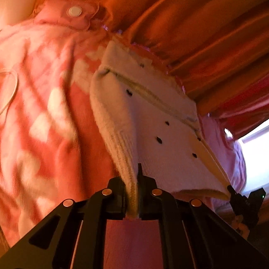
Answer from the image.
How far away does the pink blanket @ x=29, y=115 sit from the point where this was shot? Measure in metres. 0.16 m
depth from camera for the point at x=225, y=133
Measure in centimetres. 92 cm
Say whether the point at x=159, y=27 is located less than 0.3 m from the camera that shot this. no
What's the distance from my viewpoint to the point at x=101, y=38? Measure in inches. 15 in
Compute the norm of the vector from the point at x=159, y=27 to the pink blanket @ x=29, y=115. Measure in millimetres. 548 mm
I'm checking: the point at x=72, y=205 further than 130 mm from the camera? no
